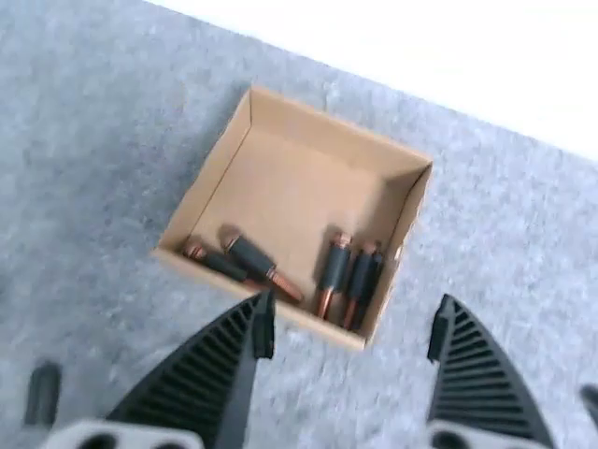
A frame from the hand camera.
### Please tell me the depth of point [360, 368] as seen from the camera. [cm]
Around 30.8 cm.

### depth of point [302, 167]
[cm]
35.7 cm or so.

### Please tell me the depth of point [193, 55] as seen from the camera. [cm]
The depth is 38.8 cm.

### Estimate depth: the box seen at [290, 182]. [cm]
Roughly 35.2 cm from the viewpoint.

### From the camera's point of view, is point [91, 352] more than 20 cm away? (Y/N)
Y

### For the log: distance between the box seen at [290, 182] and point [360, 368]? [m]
About 0.156 m, straight-line.

